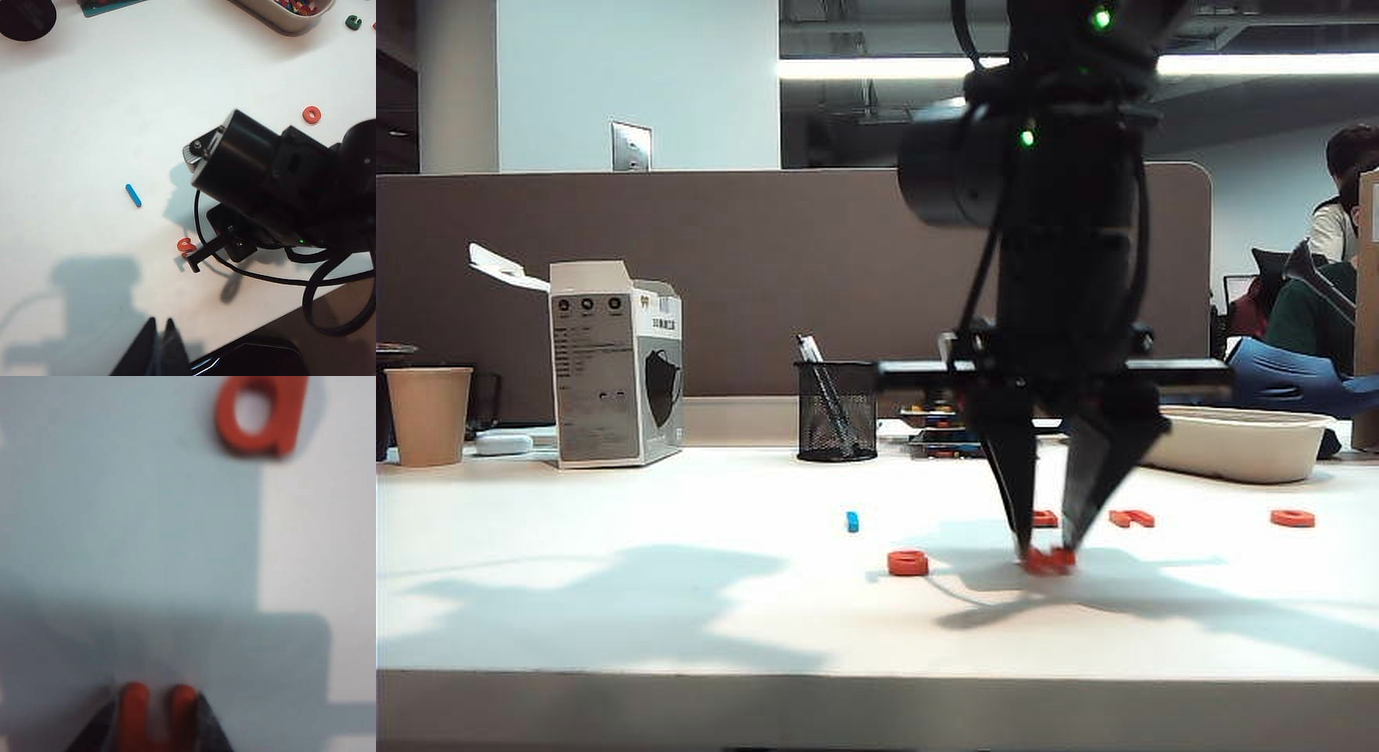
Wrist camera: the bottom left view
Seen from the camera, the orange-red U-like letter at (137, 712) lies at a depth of 3.7 inches.
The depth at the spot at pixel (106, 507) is 3.8 inches.
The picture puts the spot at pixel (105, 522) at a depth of 3.8 inches.
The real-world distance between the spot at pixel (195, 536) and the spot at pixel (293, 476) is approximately 1.2 inches.
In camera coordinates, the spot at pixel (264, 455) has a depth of 3.7 inches.
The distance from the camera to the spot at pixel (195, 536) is 3.9 inches.
